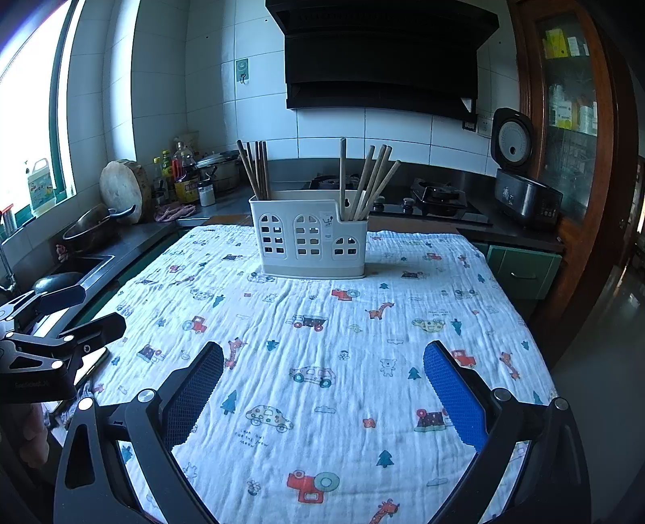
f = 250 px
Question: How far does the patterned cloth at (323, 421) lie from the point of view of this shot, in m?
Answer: Approximately 0.220m.

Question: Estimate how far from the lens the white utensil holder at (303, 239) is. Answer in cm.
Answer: Approximately 40.2cm.

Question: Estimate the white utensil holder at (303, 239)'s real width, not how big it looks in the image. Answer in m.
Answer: Approximately 0.184m.

